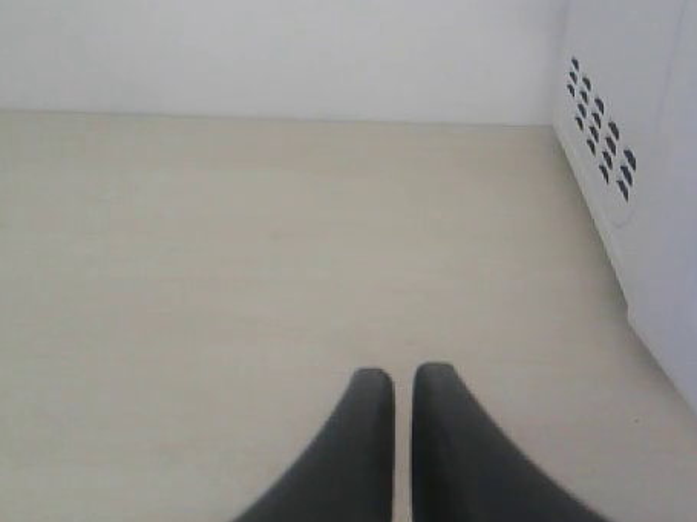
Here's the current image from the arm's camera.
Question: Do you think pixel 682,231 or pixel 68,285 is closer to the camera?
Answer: pixel 682,231

